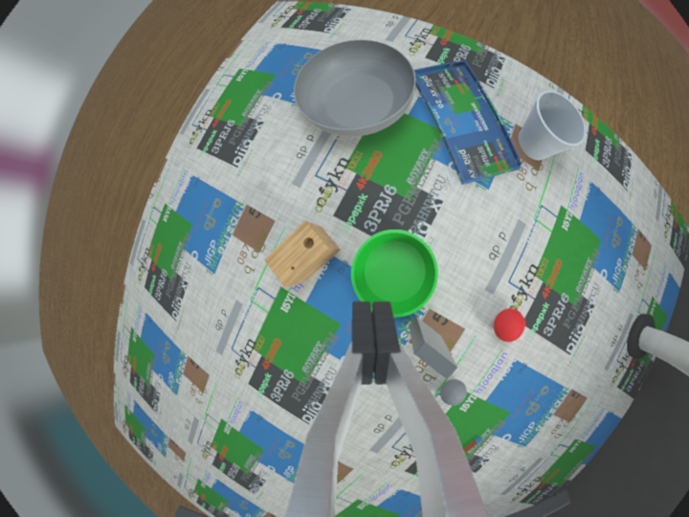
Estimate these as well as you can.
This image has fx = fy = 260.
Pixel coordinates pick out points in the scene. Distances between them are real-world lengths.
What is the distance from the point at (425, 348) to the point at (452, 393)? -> 135 millimeters
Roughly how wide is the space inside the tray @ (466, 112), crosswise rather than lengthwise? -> 100 millimeters
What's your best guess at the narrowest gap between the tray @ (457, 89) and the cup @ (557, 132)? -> 18 millimeters
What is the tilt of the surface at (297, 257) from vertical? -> 90°
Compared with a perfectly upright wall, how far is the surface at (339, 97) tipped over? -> 90°
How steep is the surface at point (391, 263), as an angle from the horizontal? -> 0°
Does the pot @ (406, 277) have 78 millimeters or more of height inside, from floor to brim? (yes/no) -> no
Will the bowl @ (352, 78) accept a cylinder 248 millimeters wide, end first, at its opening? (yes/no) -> no
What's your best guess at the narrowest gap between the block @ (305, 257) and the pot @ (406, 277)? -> 30 millimeters
